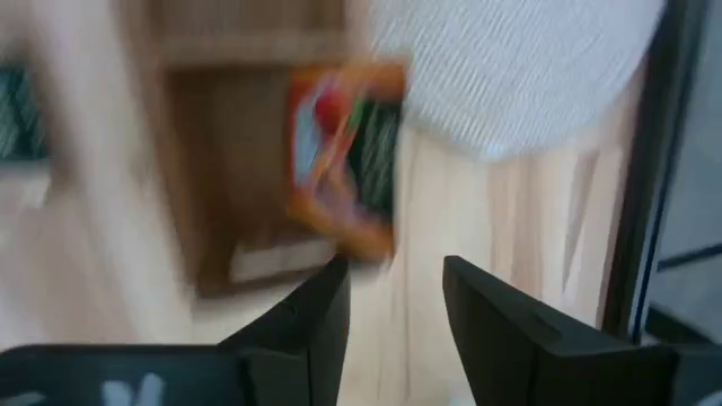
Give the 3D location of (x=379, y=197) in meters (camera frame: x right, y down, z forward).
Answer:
(0.006, -0.003, 0.131)

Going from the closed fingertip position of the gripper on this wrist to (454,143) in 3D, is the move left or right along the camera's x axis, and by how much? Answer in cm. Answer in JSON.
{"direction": "right", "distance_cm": 4.2}

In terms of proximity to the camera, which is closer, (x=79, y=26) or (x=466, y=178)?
(x=79, y=26)

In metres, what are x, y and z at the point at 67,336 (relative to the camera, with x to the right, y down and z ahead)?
(-0.142, 0.063, 0.174)

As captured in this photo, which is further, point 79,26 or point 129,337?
point 129,337

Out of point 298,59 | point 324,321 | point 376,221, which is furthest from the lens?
point 298,59

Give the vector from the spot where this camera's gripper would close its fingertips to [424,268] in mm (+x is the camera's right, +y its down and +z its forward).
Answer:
(29, 21, 122)

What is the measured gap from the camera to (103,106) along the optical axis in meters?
0.152

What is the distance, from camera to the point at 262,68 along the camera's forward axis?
16.1cm

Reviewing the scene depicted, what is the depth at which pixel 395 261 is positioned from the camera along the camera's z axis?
221 mm

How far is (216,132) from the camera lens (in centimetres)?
16.3

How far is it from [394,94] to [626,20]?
0.614ft

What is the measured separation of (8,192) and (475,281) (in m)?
0.183

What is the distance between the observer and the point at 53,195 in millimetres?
154

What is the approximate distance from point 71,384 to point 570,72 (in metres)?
0.252

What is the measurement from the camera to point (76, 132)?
0.152 m

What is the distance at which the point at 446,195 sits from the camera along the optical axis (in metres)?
0.221

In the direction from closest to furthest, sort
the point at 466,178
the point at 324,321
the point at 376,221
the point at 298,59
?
the point at 324,321
the point at 376,221
the point at 298,59
the point at 466,178

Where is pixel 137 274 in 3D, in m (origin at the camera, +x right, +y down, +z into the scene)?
(-0.109, 0.033, 0.176)

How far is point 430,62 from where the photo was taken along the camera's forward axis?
0.185 m

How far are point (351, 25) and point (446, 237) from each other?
0.137 meters

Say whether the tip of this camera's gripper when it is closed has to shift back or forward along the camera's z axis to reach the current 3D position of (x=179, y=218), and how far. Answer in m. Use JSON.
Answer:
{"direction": "forward", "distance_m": 0.019}

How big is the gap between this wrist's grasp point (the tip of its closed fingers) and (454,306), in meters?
0.021

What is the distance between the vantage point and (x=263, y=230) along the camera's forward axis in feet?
0.577

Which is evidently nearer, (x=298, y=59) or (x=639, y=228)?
(x=298, y=59)

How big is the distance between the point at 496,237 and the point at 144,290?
0.207 m

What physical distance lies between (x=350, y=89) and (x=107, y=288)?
0.493ft
